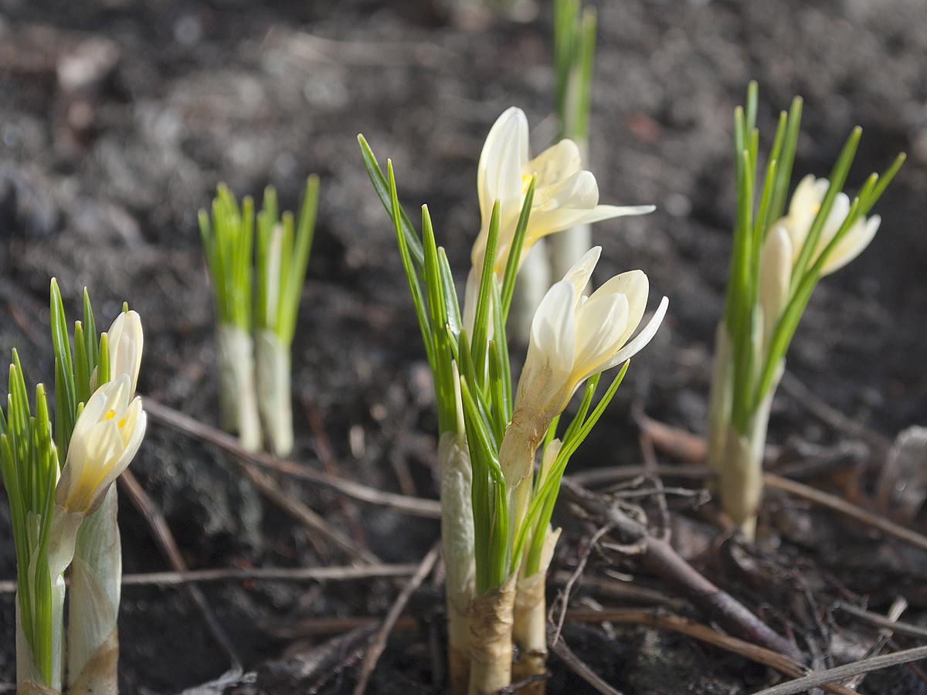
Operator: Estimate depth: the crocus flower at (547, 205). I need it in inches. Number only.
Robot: 7.4
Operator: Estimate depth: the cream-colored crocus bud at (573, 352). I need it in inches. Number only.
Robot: 6.8
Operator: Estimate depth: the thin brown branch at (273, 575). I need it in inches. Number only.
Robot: 9.4
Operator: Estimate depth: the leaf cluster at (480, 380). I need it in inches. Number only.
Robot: 7.3
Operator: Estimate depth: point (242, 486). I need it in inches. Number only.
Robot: 10.6
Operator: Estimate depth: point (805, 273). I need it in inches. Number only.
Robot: 9.0
